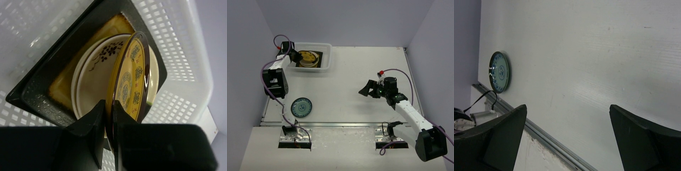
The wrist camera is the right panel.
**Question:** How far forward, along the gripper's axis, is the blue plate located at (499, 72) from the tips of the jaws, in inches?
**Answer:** The blue plate located at (499, 72) is 11.6 inches ahead.

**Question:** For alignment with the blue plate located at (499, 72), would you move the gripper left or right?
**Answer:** Easy: left.

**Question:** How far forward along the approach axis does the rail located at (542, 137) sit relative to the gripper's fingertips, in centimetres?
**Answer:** 6.6 centimetres from the fingertips.

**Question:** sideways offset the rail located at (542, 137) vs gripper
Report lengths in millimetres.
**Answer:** My estimate is 69 millimetres to the left.

